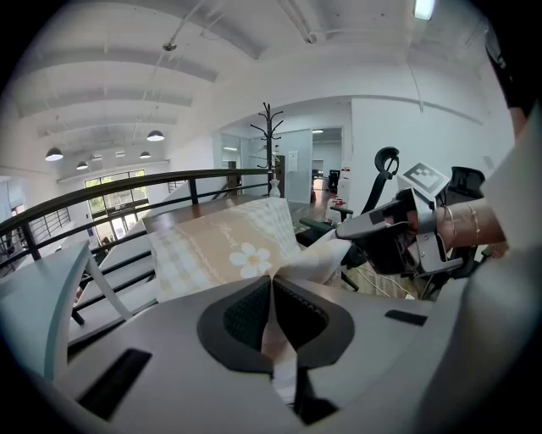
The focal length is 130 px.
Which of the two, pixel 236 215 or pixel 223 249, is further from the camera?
pixel 236 215

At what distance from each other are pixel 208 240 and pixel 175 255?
14.6 centimetres

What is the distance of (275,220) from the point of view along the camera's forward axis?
0.72m

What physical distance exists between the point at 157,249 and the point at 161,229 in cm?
18.1

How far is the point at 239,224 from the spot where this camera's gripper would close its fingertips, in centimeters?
56.2

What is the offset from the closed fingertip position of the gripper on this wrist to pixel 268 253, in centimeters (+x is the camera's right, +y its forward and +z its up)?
(-2.3, 46.8, -12.7)

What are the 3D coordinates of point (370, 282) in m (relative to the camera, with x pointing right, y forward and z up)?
(1.020, 1.030, -0.696)

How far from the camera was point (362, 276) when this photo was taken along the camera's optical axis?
1.12 metres

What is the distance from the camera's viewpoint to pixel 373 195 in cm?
58.0

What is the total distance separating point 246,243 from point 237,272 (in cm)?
12.3

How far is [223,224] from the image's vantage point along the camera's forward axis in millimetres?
635

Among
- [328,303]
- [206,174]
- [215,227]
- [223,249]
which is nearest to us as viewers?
[328,303]

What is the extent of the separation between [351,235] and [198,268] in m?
0.43

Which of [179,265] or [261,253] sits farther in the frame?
[261,253]

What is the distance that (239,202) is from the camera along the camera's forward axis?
998 mm

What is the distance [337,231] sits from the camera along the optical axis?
0.19 metres

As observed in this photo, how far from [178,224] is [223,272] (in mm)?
420

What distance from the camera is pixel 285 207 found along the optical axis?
3.011 ft

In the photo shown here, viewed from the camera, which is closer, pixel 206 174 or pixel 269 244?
pixel 269 244

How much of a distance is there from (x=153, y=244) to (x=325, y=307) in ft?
2.15

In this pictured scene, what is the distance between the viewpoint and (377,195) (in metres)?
0.56

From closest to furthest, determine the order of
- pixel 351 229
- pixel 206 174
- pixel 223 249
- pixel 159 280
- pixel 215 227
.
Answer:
pixel 351 229 → pixel 159 280 → pixel 223 249 → pixel 215 227 → pixel 206 174

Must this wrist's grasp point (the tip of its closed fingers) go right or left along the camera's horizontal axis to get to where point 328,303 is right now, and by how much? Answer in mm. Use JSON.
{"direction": "right", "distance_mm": 26}

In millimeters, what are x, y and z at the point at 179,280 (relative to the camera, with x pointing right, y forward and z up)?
(-273, 311, -198)

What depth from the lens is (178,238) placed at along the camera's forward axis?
48.9cm

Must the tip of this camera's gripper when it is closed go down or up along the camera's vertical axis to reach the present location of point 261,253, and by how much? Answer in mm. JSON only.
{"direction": "down", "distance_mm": 118}

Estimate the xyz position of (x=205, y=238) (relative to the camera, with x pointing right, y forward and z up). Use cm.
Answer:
(-28.5, 51.4, -10.2)
